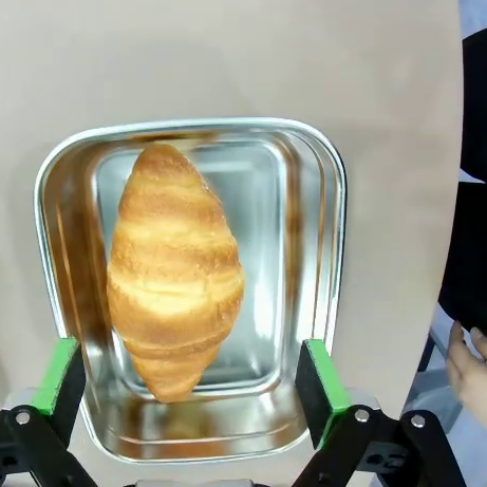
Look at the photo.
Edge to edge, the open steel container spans 0.131 m.
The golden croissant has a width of 0.066 m.
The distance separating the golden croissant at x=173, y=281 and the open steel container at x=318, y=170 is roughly 0.080 m.
